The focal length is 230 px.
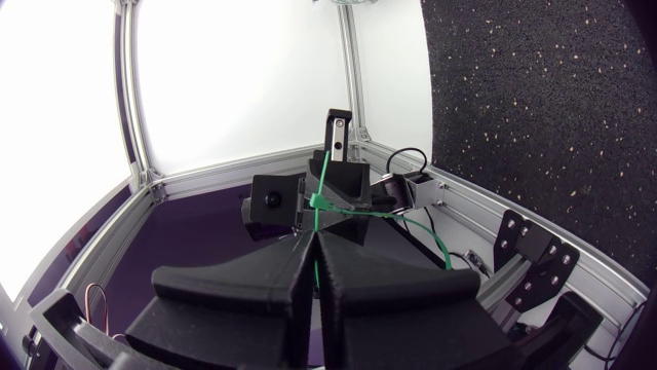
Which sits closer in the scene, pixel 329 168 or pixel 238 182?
pixel 329 168

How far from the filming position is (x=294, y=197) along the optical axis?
0.208m

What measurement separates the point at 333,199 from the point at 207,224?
9.114ft

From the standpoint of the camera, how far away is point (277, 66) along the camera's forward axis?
2.257ft

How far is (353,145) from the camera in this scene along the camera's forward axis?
2.580 feet

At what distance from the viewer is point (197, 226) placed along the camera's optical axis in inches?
96.98

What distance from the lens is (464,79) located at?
1.104ft

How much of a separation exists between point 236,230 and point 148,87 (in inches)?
79.59

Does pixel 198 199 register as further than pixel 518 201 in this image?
Yes

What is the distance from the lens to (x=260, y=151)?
755mm

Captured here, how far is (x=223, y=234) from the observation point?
2283 millimetres

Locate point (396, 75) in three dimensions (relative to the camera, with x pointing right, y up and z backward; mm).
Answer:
(201, 253, -543)

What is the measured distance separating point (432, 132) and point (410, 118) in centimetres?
9.8

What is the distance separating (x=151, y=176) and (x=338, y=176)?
0.725 m

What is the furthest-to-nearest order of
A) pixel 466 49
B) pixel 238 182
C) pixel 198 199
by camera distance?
pixel 198 199 > pixel 238 182 > pixel 466 49

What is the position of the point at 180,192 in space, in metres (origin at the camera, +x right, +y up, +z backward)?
(-0.455, -0.063, -0.669)

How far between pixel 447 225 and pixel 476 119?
0.258 metres

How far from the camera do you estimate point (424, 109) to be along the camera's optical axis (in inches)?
18.91

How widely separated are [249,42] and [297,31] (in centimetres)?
15.9

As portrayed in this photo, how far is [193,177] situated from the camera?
2.190 feet

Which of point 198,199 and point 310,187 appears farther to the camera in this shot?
point 198,199

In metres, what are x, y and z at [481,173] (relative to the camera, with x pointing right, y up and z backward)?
(0.295, 0.001, -0.348)

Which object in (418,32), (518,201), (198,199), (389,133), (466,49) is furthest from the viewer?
(198,199)
